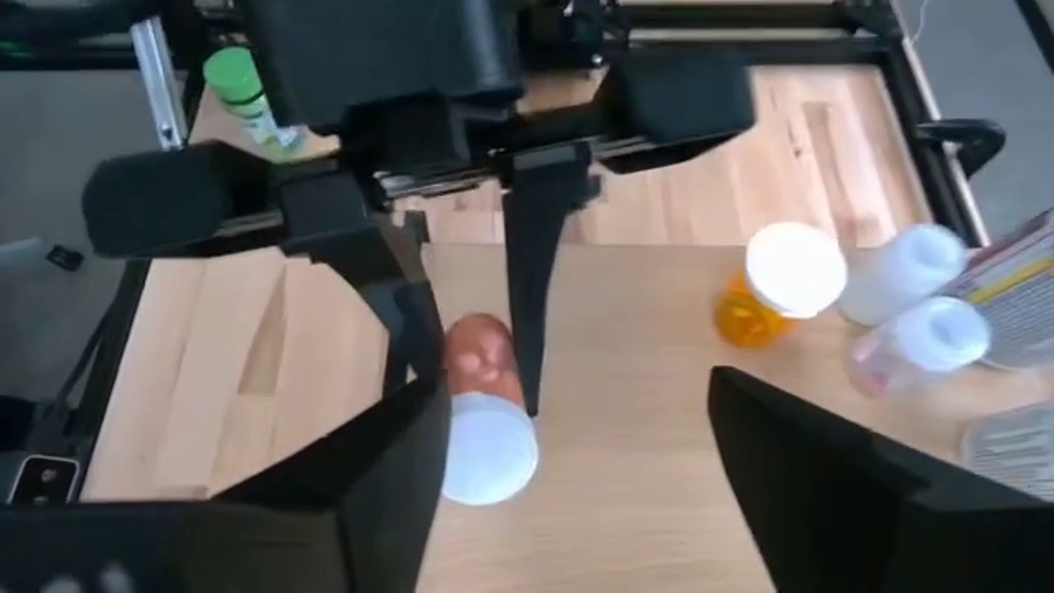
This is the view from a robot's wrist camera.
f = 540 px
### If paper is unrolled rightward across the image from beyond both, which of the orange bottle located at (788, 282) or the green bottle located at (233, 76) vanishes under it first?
the green bottle

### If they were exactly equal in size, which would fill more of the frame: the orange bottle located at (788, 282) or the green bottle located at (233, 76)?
the orange bottle

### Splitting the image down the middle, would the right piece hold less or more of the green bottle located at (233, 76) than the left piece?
less

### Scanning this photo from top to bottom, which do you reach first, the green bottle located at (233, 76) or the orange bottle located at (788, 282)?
the green bottle

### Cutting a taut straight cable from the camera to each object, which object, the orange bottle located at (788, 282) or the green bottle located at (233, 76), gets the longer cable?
the green bottle

